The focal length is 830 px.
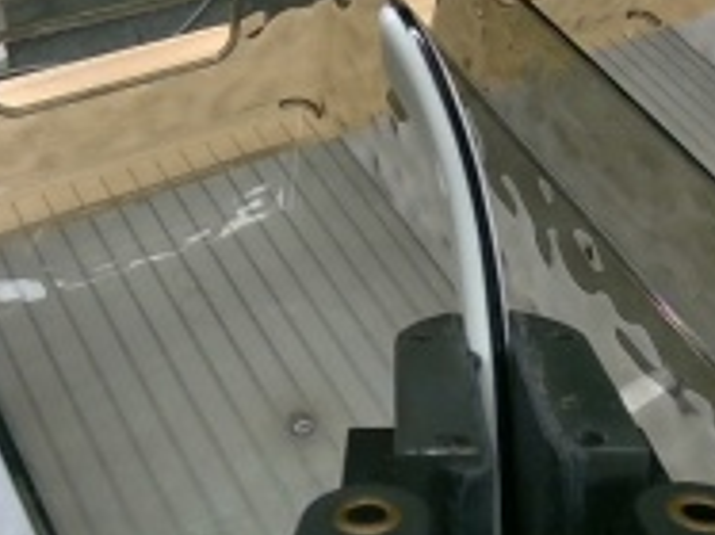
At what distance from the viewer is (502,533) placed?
89 millimetres

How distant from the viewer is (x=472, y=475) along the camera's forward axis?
0.250 feet

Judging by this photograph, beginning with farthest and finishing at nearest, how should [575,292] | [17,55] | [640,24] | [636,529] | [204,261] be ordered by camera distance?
[640,24] > [204,261] > [17,55] > [575,292] > [636,529]

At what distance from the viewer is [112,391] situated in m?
0.254

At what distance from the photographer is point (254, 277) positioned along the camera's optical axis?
286 mm

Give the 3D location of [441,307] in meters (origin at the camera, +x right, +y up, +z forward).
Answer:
(0.030, -0.014, 0.288)

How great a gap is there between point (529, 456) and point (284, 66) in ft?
0.836

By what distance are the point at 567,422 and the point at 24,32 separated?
0.231m

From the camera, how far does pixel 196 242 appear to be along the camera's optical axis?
292mm

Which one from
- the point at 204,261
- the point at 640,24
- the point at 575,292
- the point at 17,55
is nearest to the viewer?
the point at 575,292

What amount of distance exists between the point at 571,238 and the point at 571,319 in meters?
0.026

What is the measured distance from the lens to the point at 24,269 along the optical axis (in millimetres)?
276

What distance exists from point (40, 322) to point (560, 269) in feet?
0.529

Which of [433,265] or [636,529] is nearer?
[636,529]

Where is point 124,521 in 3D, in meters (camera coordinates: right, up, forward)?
(-0.065, -0.071, 0.231)

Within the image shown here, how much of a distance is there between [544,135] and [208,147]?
0.124m

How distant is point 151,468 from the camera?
241 millimetres

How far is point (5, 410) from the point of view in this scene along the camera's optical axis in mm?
246

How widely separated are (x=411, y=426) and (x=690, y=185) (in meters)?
0.194

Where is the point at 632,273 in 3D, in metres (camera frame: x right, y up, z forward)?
(0.072, -0.002, 0.213)

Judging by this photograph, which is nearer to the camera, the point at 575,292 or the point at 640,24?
the point at 575,292

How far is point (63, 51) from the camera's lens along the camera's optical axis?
27.0 centimetres

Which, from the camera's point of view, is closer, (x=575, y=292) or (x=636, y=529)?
(x=636, y=529)
